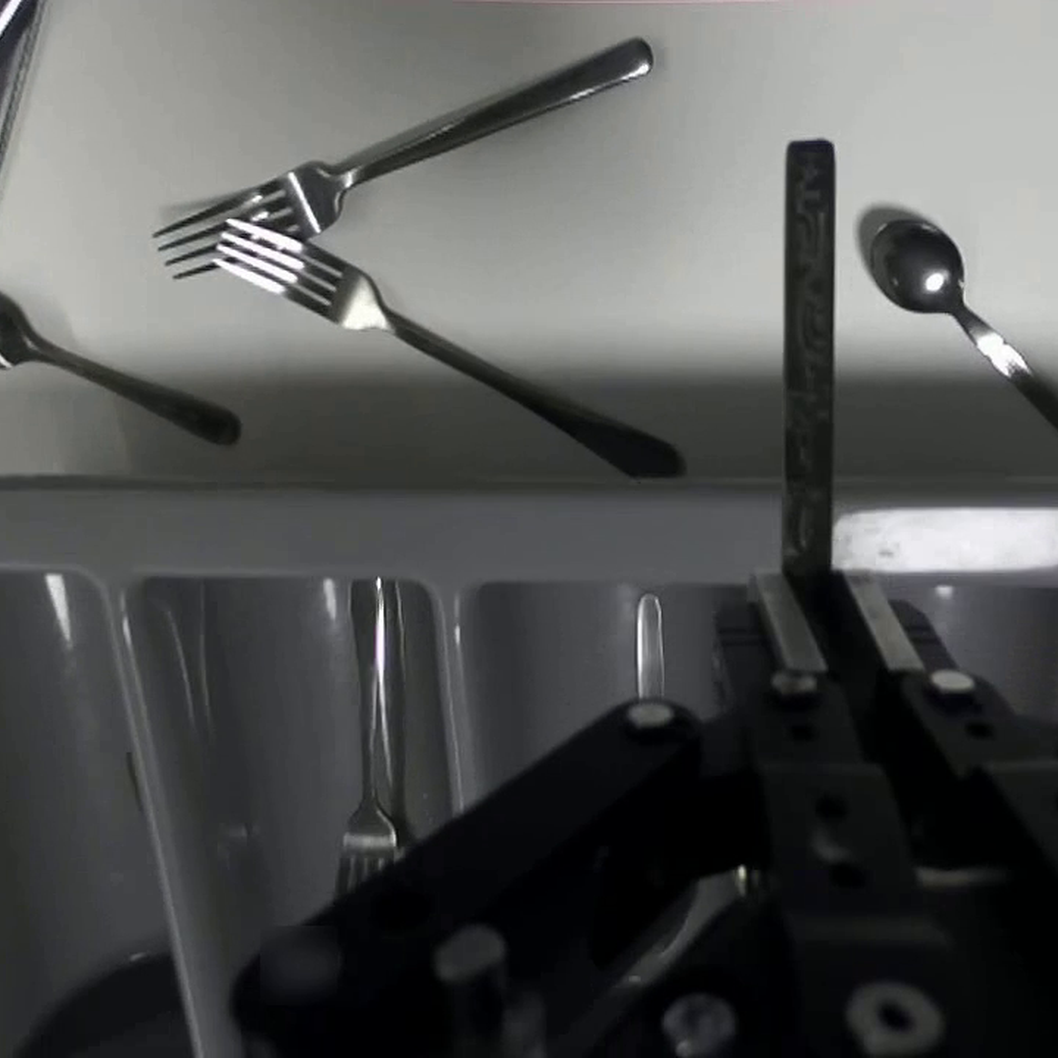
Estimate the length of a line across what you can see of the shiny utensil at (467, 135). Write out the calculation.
Actual size ≈ 21.2 cm
Edge pixels: (167, 258), (651, 61)
Apparent size = √((651 − 167)² + (258 − 61)²) = 523 px
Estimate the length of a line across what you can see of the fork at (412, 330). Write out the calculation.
Actual size ≈ 20.8 cm
Edge pixels: (225, 235), (683, 468)
Apparent size = √((683 − 225)² + (468 − 235)²) = 514 px
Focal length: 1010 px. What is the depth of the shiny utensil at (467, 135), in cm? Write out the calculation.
Depth = focal length × actual size / apparent size = 1010 × 21.2 / 523 = 40.9 cm
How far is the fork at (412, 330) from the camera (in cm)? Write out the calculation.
Depth = focal length × actual size / apparent size = 1010 × 20.8 / 514 = 40.9 cm
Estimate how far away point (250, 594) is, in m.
0.426
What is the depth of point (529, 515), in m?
0.327
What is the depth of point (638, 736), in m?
0.117
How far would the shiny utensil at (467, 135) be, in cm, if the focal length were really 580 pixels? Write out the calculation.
Depth = focal length × actual size / apparent size = 580 × 21.2 / 523 = 23.5 cm
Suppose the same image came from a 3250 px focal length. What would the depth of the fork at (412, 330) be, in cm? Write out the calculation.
Depth = focal length × actual size / apparent size = 3250 × 20.8 / 514 = 131.5 cm
